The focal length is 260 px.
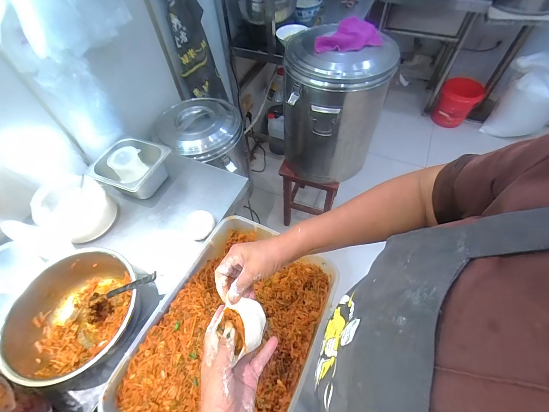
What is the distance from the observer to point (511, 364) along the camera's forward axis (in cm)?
14.2

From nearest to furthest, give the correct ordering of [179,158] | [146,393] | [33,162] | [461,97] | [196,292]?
1. [146,393]
2. [196,292]
3. [33,162]
4. [179,158]
5. [461,97]

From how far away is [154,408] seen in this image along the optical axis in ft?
1.382

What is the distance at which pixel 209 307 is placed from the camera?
499 mm

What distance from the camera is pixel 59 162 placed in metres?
0.604

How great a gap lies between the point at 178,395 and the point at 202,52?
0.989 meters

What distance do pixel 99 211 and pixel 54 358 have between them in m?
0.311

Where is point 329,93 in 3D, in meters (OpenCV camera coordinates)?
(0.157, -0.325, 0.756)

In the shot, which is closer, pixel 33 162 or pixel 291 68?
pixel 33 162

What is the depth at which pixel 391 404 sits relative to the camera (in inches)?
7.02

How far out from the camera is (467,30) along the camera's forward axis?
156.5cm

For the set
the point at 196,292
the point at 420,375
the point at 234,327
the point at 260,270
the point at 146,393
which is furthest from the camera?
the point at 196,292

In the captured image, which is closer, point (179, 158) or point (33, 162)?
point (33, 162)

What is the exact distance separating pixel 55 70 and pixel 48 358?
57.5 cm

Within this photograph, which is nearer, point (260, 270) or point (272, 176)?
point (260, 270)

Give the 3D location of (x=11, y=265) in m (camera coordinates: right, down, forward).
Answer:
(-0.572, 0.130, 0.568)

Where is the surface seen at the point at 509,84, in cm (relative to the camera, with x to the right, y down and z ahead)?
(150.7, -77.5, 167.6)

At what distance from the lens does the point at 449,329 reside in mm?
176

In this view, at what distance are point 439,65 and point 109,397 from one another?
2586 millimetres

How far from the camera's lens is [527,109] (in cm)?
168.6

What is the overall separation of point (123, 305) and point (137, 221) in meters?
0.222

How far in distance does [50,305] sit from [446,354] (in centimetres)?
69.8

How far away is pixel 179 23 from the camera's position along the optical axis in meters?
0.837
